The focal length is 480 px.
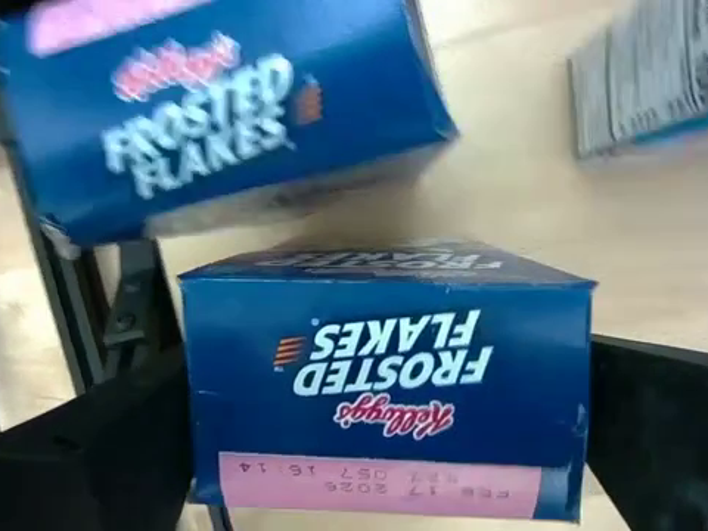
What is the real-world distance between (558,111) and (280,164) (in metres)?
0.160

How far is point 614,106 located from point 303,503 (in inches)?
6.03

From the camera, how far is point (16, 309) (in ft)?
0.834

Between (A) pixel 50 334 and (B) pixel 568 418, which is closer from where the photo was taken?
(B) pixel 568 418

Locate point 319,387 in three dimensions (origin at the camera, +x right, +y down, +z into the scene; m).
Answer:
(-0.006, 0.022, 0.085)

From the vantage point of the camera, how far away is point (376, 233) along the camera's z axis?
8.29 inches

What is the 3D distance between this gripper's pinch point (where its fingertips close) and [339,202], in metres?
0.111

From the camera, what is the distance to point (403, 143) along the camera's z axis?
3.00 inches

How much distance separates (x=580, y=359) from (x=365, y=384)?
0.116ft

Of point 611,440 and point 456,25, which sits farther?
point 456,25

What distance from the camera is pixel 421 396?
83 millimetres

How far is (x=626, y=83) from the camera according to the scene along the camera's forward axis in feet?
0.496

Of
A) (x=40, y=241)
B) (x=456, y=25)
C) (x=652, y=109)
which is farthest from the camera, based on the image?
(x=40, y=241)

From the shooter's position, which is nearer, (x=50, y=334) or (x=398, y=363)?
(x=398, y=363)

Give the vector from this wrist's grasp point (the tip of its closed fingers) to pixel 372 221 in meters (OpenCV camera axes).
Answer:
(0.003, -0.039, 0.100)

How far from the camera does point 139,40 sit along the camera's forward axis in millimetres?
74

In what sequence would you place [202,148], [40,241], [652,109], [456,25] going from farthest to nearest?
[40,241]
[456,25]
[652,109]
[202,148]

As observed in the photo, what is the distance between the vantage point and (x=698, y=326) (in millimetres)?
216

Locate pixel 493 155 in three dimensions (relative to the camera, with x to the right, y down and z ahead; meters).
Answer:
(0.058, -0.046, 0.202)

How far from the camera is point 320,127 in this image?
0.075 m

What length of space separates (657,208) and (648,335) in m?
0.057

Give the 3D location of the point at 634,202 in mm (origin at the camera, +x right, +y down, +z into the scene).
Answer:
(117, -26, 203)

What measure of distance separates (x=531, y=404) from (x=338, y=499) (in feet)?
0.128

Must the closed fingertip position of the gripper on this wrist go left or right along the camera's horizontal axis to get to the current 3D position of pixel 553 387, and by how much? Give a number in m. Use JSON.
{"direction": "right", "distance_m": 0.027}

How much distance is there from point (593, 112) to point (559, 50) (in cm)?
3.6

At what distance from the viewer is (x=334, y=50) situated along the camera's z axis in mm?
73

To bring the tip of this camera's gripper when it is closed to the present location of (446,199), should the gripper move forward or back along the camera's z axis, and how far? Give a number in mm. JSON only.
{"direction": "forward", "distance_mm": 97}
